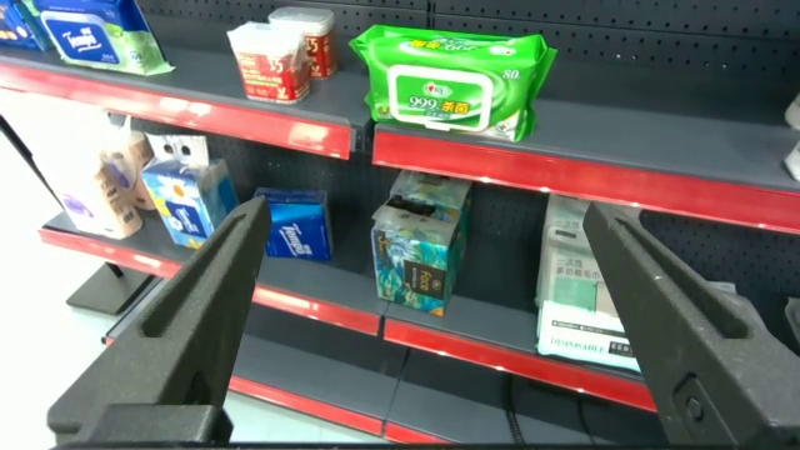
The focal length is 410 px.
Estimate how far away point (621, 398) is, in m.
0.668
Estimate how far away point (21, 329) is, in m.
1.209
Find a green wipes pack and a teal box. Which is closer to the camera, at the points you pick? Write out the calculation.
Green wipes pack: pixel (453, 80), depth ≈ 42.4 cm
Teal box: pixel (424, 245), depth ≈ 63.8 cm
Depths: 42.4 < 63.8
Closer to the camera: green wipes pack
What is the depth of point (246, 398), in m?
1.051
